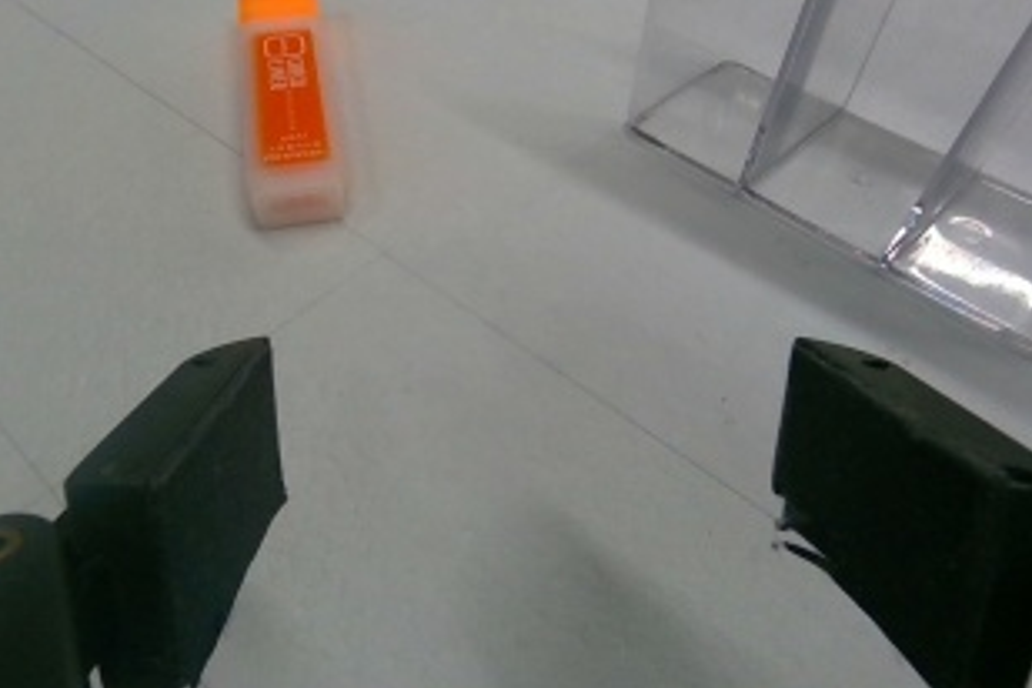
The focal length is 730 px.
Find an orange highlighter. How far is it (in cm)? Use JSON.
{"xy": [295, 168], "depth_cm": 18.8}
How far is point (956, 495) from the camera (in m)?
0.069
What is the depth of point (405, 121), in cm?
22.5
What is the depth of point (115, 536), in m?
0.064
